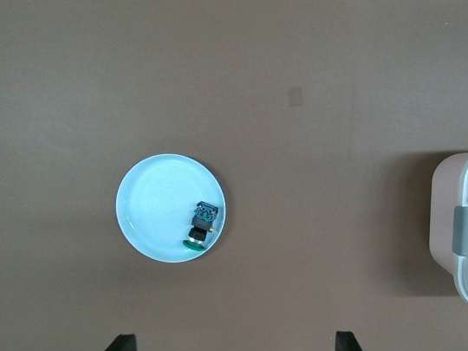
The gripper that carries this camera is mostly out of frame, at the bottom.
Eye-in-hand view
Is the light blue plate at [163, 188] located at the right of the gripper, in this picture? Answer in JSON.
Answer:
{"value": false}
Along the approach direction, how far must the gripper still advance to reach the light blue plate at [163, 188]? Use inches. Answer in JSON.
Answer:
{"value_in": 16.2}
